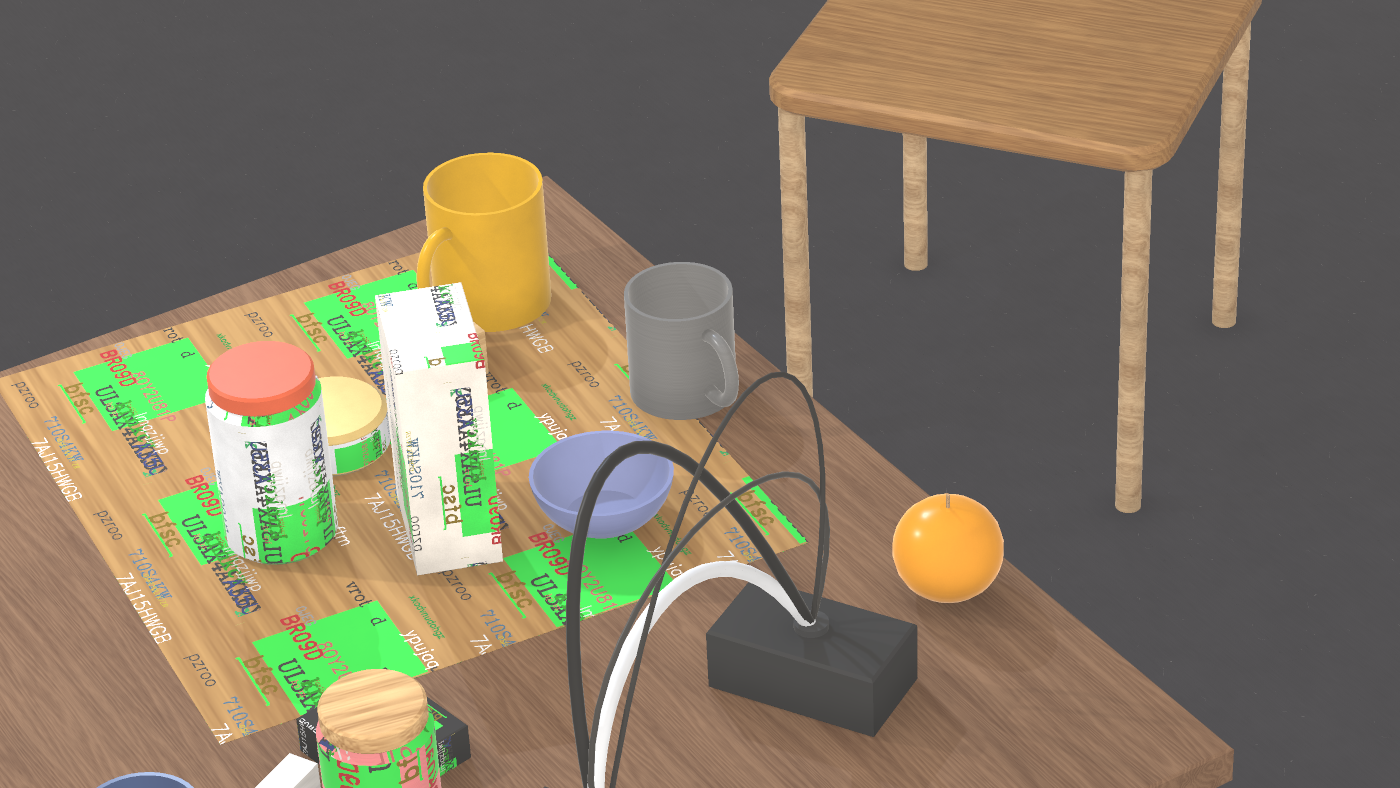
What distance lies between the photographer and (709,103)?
4.714 meters

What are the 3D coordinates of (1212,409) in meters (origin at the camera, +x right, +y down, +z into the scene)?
(0.576, 0.017, 4.109)

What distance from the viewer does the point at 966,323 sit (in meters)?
4.272

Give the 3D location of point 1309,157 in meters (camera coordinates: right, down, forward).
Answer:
(0.758, -0.294, 4.544)

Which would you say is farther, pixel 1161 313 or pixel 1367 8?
pixel 1367 8

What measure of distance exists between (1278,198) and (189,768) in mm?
2384

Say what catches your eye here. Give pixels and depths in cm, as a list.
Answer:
- mug (681,340): 263.7 cm
- bowl (619,494): 259.8 cm

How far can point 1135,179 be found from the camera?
371.7 cm

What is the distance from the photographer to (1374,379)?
4.144m

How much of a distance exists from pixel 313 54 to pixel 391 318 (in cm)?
242.4

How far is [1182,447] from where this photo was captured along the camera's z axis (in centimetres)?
405.2

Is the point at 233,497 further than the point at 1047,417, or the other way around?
the point at 1047,417

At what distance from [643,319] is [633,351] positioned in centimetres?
3.8

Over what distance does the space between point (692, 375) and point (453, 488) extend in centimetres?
23.8

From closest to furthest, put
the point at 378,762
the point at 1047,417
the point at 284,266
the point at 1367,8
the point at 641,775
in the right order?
the point at 378,762 < the point at 641,775 < the point at 1047,417 < the point at 284,266 < the point at 1367,8

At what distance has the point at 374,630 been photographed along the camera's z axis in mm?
2489

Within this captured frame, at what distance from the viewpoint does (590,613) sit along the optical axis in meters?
2.494

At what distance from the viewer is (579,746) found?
2.156 m
